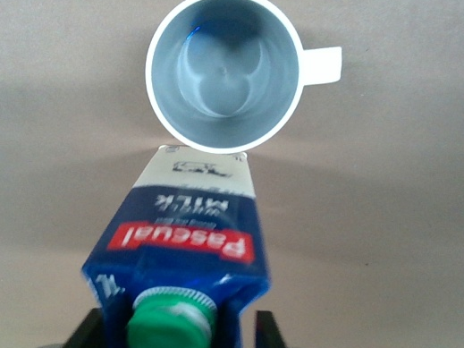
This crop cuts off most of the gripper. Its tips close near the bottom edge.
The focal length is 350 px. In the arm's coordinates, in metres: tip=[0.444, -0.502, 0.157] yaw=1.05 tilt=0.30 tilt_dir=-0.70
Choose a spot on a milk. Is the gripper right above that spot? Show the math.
Milk: pixel (182, 255)
Where the gripper would land: (181, 337)
Error right in the image ≈ 0.005 m
Error up in the image ≈ 0.052 m
Image right, in the arm's axes = (cos(yaw), sin(yaw)) = (cos(1.05), sin(1.05)) = (0.498, 0.867)
Image up, in the arm's axes = (-sin(yaw), cos(yaw)) = (-0.867, 0.498)
Move = error right × image right + error up × image up = 0.005 × (0.498, 0.867) + 0.052 × (-0.867, 0.498) = (-0.043, 0.030) m
Goal = tip + move = (0.444, -0.502) + (-0.043, 0.030) = (0.401, -0.472) m
Length of the move = √((-0.043)² + 0.030²) = 0.052 m
Lined up (within 0.02 m)? 0.052 ≥ 0.02, so no
